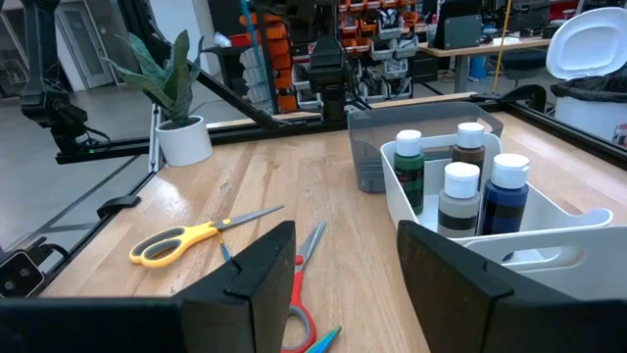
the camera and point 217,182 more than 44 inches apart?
no

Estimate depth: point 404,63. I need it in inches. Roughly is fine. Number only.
85

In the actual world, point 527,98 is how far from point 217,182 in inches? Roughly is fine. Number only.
26

